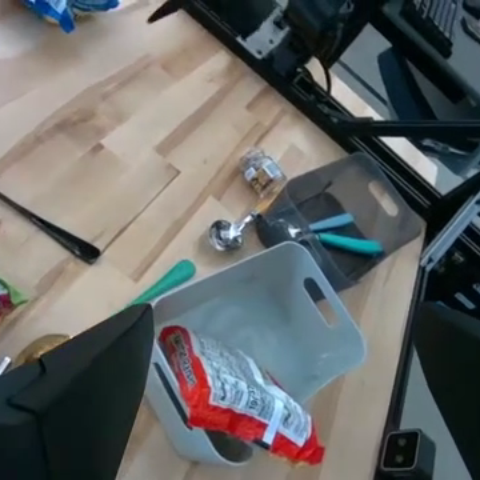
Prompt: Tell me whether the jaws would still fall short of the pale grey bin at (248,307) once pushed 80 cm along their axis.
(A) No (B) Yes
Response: A

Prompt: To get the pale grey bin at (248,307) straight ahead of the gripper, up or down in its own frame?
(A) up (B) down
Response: B

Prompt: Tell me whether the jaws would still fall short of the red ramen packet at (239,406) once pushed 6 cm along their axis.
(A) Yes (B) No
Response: A

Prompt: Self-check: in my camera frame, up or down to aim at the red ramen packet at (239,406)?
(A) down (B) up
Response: A

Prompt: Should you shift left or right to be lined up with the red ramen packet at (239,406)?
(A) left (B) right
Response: A

